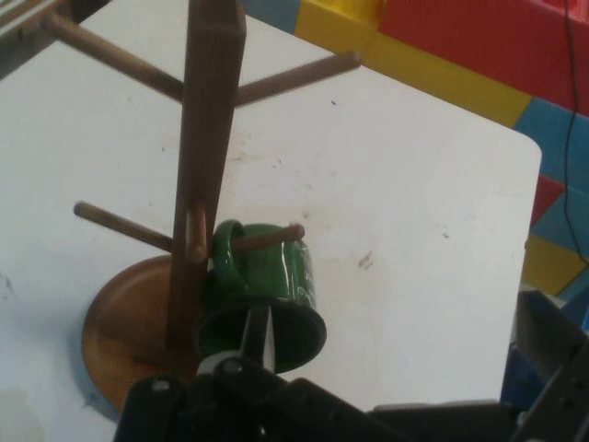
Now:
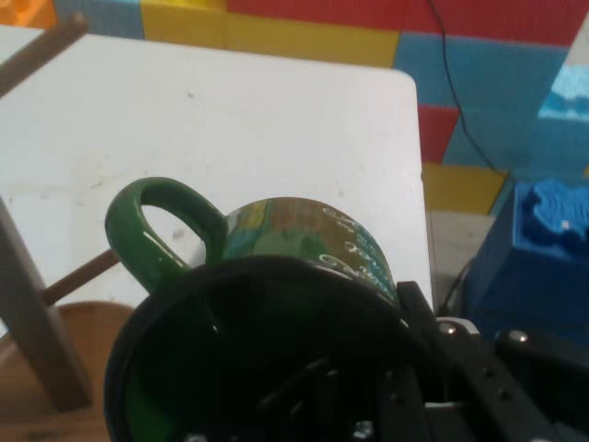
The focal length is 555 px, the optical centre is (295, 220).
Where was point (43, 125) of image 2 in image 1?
hidden
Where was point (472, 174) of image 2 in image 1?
[555, 251]
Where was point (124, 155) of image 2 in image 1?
[264, 140]
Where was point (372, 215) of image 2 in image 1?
[470, 265]
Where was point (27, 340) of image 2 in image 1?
[181, 281]
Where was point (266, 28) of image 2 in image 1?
[408, 56]
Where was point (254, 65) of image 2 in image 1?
[396, 92]
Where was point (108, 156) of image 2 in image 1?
[250, 137]
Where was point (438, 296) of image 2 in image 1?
hidden
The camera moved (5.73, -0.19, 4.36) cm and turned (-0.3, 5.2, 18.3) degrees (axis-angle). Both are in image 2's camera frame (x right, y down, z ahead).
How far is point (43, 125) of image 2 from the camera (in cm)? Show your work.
Same point in image 1: hidden, so can't triangulate
Depth ≈ 58.6 cm
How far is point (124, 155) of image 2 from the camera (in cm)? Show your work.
Same point in image 1: (264, 140)
Lens distortion: small
Without the rotation = (264, 140) rotated by (0.3, -5.2, -18.3) degrees = (189, 158)
Shift in x = 189 - 124 = 65 px
Pixels from centre = 189 - 295 = -106 px
Depth = (focal length * move right - pixels from centre * move ahead) / shift = (555 * 5.73 - (-106) * 4.36) / 65 = (3180.15 - (-462.16)) / 65 = 3642.31 / 65 = 56.0 cm
